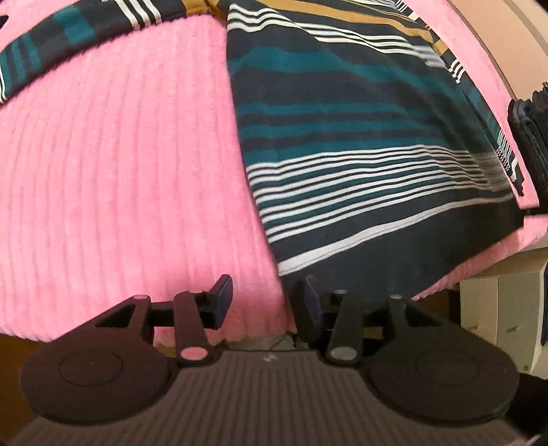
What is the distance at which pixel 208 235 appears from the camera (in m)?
0.191

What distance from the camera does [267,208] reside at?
0.199 meters

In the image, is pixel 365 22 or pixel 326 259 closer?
pixel 326 259

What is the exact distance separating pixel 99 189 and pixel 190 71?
146 millimetres

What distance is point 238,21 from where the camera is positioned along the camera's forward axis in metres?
0.229

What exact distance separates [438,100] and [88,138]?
1.491ft

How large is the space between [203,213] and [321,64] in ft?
0.684

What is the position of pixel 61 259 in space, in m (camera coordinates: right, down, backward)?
(-0.169, 0.029, -0.152)

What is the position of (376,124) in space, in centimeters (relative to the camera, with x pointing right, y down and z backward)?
(11.4, -10.8, -24.8)

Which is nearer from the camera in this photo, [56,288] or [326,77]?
[56,288]

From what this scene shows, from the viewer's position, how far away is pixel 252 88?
22.0cm

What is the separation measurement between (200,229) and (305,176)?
9.6 cm

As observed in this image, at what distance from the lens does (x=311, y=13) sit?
265 millimetres

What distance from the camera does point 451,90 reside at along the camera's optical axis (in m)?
0.317

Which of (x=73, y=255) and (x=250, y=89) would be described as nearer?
(x=73, y=255)

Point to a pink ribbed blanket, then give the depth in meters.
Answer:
(120, 178), 0.181 meters

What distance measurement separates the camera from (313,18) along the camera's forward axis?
0.866 feet

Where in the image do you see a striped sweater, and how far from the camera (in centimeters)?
[360, 144], 23.5 centimeters

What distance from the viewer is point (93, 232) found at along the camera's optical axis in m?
0.166

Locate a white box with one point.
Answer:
[497, 309]
